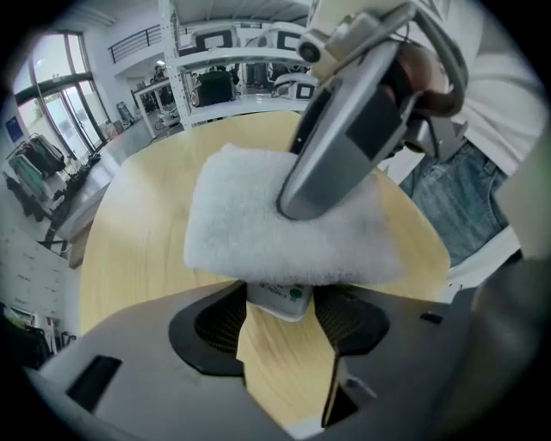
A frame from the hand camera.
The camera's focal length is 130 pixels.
### Judging from the image, how far is the white cloth at <250, 225> from the point at <283, 299>?
approximately 5.1 cm

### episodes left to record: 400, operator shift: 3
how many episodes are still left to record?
there are 400 episodes left to record.

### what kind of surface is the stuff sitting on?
it's on a light wooden table with a rounded edge.

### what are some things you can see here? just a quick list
white cloth, wooden table, grippers, shelves, hanging clothes

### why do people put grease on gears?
grease cuts down friction and wear so the gears run smoothly and last longer.

### What's the camera's distance to point <231, 130>?
approximately 29.5 cm

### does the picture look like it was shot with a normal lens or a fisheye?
fisheye, with dark rounded corners

